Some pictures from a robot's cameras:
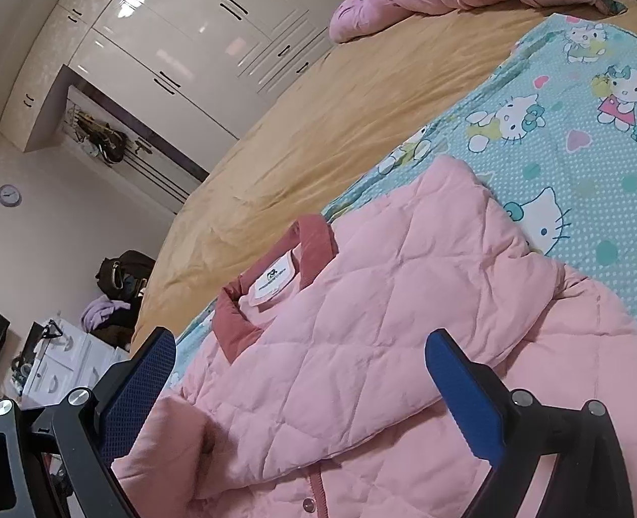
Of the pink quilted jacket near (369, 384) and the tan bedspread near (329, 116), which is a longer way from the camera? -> tan bedspread
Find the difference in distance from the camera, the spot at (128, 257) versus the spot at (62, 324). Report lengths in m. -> 0.80
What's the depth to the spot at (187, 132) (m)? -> 2.21
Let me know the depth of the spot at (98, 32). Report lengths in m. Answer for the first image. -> 1.47
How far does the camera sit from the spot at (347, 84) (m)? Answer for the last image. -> 0.81
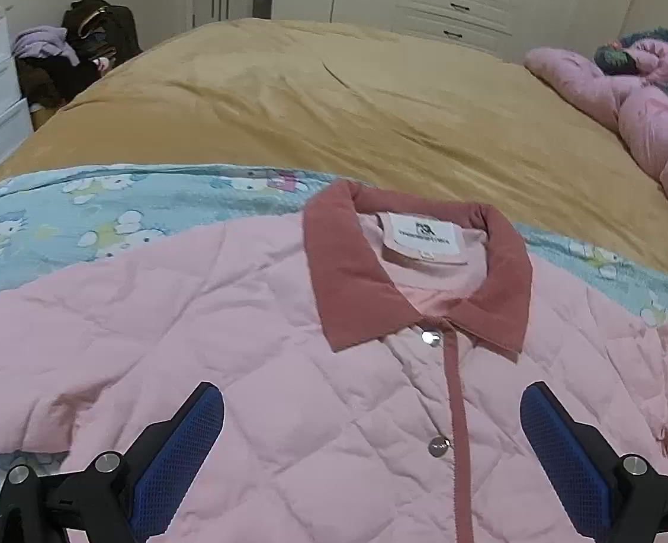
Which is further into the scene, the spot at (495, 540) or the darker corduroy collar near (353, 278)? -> darker corduroy collar near (353, 278)
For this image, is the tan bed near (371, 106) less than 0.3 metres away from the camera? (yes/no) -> No.
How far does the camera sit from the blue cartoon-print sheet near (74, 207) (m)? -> 0.37
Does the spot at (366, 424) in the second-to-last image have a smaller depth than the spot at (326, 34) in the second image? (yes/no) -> Yes.
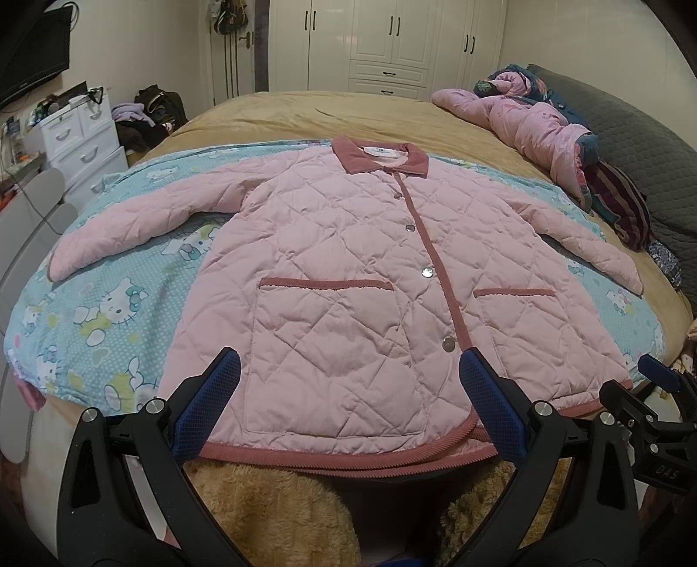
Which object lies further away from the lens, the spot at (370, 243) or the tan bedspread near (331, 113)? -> tan bedspread near (331, 113)
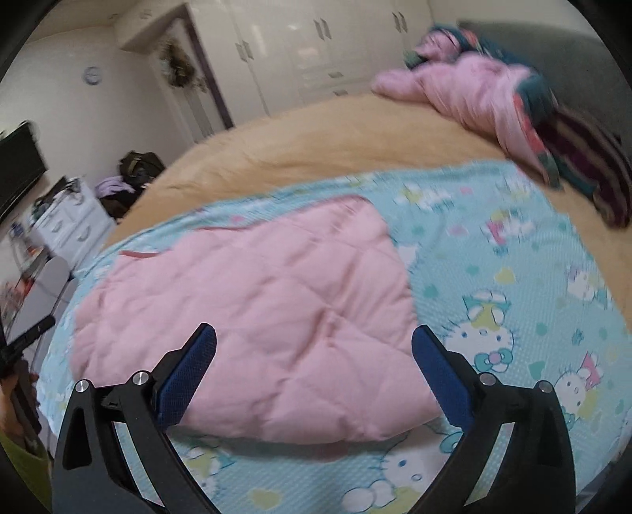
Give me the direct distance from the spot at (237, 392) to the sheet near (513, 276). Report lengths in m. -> 0.36
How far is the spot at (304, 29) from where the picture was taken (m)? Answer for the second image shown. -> 1.10
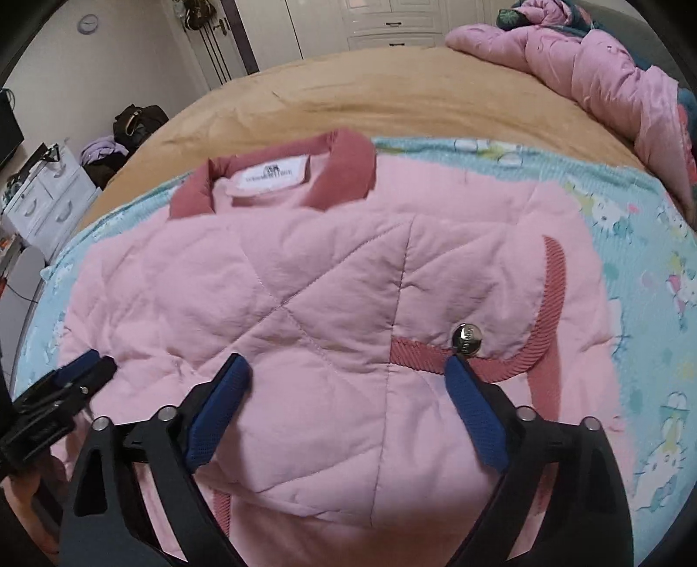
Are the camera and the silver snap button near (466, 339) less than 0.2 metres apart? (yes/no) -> Yes.
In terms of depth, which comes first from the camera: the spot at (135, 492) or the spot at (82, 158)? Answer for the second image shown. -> spot at (135, 492)
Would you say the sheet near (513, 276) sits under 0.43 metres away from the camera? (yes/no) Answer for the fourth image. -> Yes.
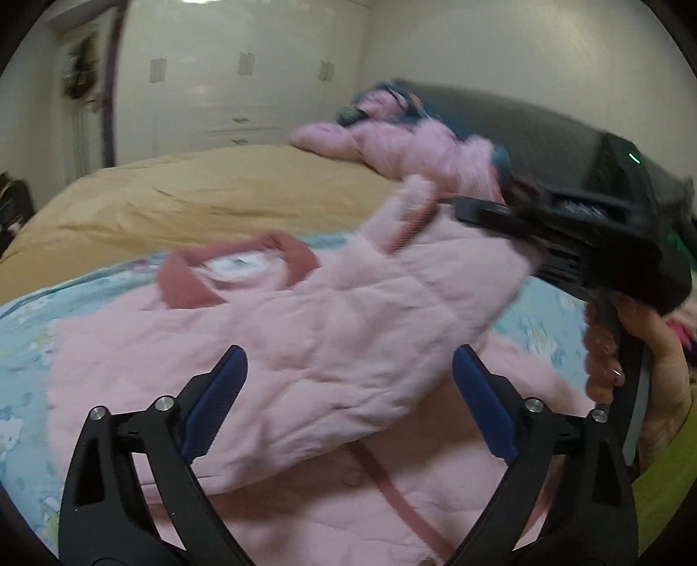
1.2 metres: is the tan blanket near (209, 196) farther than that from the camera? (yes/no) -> No.
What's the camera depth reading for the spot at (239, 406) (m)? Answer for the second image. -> 0.23
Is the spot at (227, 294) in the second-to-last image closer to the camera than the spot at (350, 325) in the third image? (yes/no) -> Yes.
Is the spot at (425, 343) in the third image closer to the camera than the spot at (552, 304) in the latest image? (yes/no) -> Yes.
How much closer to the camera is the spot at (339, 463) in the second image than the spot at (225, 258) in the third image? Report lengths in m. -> 0.09
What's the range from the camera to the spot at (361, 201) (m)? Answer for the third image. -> 0.43
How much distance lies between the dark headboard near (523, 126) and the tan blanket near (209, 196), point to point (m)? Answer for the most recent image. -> 1.50
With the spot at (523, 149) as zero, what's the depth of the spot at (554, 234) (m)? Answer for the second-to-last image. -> -0.13
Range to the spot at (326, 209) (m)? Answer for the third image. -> 0.40
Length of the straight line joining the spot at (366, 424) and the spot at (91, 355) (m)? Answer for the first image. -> 1.70
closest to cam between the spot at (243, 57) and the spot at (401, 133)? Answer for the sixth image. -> spot at (401, 133)
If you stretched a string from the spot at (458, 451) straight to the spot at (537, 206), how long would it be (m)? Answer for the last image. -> 0.20
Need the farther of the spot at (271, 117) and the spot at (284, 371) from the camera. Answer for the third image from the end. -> spot at (271, 117)
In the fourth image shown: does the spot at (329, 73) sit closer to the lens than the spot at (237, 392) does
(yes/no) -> No.
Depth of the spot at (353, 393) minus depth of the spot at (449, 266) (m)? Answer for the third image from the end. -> -0.14
